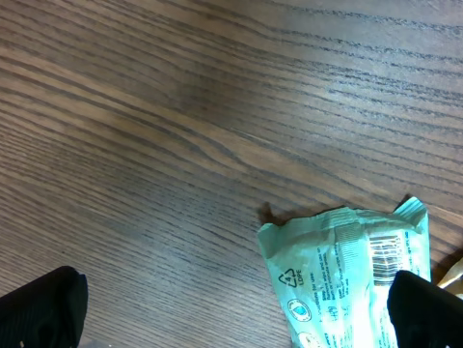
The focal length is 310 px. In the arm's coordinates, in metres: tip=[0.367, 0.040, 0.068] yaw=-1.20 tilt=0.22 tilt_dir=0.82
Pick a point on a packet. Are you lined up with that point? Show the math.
Packet: pixel (337, 254)
Where the gripper would land: (244, 201)
Offset right in the picture ~ 0.047 m
Offset up in the picture ~ -0.018 m
Picture right, in the arm's axes = (cos(yaw), sin(yaw)) = (cos(-1.20), sin(-1.20)) = (0.362, -0.932)
Picture up, in the arm's axes = (-sin(yaw), cos(yaw)) = (0.932, 0.362)
Move = offset right * picture right + offset up * picture up = 0.047 * (0.362, -0.932) + (-0.018) * (0.932, 0.362) = (0.000, -0.050) m
Target = tip + move = (0.367, 0.040) + (0.000, -0.050) = (0.367, -0.010) m
Length of the move = sqrt(0.000**2 + (-0.050)**2) = 0.050 m
Lined up (within 0.02 m)? 0.050 >= 0.02, so no
